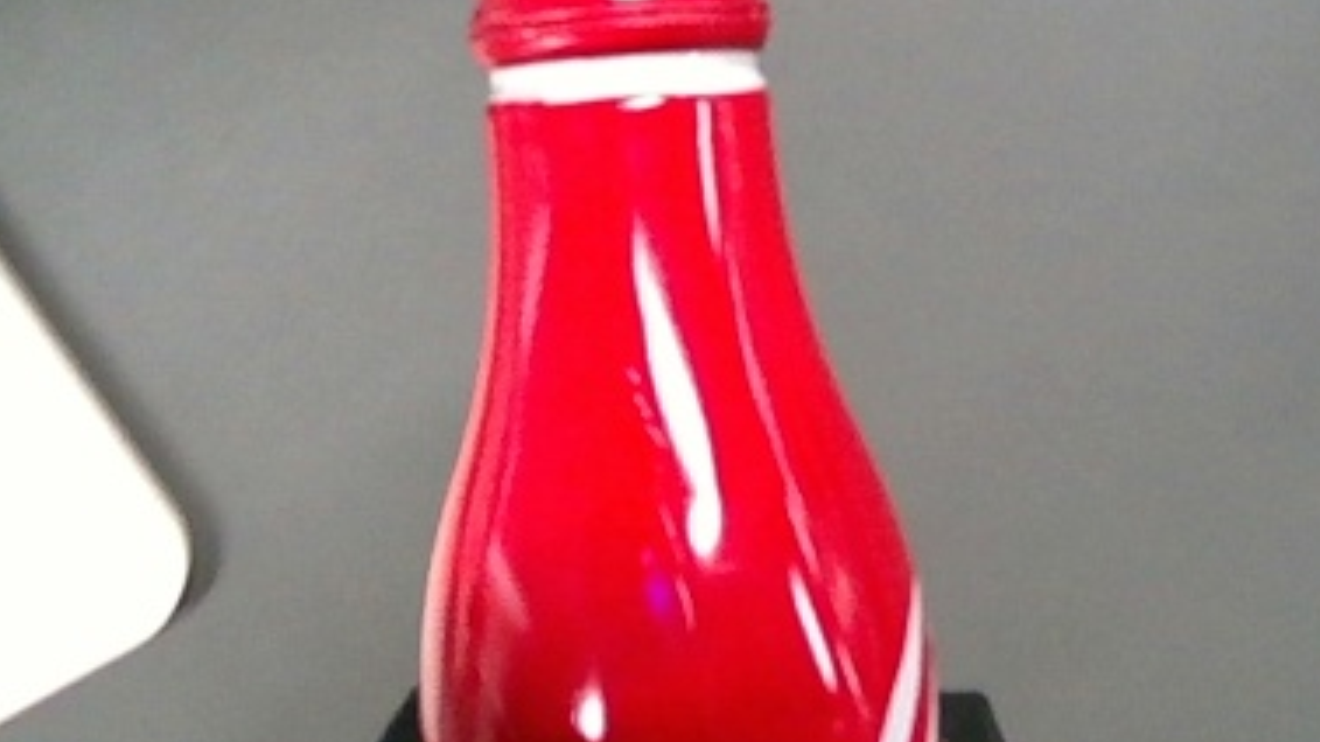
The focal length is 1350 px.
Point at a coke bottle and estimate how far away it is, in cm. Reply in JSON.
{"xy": [677, 729], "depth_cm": 11.2}
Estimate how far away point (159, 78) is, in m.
0.473
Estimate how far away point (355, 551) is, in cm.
50.2
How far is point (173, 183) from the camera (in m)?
0.480
